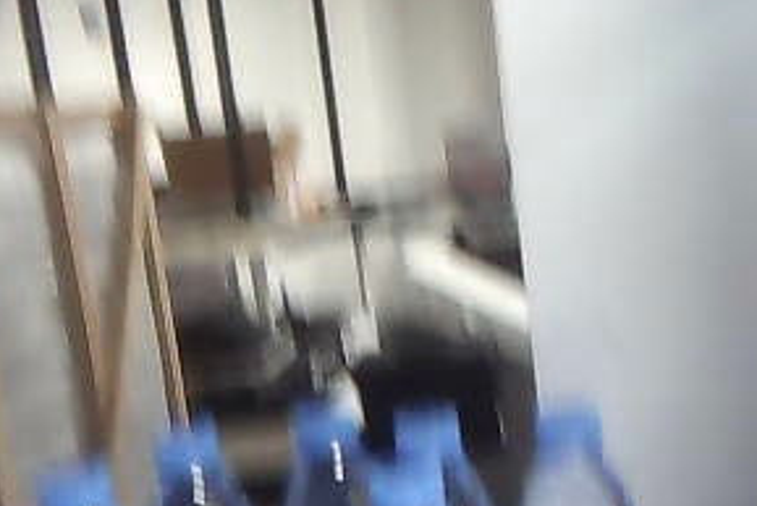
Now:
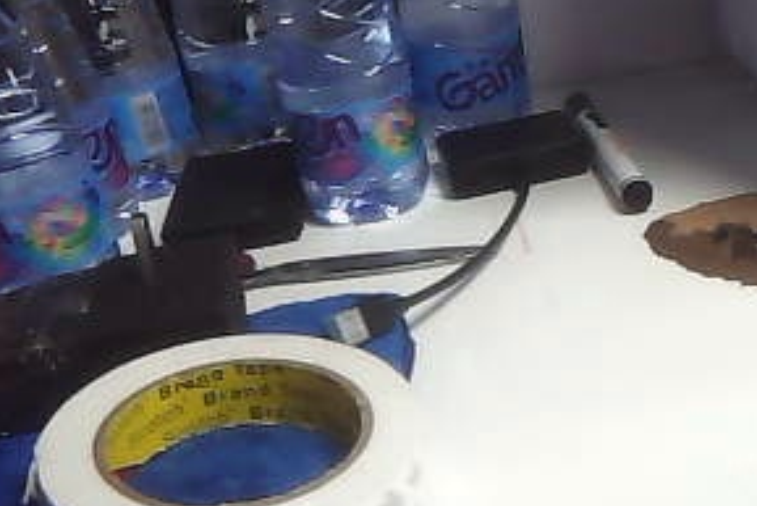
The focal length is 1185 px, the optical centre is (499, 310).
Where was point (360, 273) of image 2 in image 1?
out of view
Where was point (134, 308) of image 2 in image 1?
out of view
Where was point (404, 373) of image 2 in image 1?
out of view
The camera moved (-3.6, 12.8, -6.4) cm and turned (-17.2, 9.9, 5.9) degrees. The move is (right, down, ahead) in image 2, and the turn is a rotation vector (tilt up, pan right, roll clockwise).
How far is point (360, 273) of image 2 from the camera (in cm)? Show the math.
Same point in image 1: out of view, so can't triangulate
Depth by eye ~ 56.2 cm
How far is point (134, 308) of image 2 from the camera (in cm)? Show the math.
Same point in image 1: out of view, so can't triangulate
Depth by eye ~ 45.1 cm
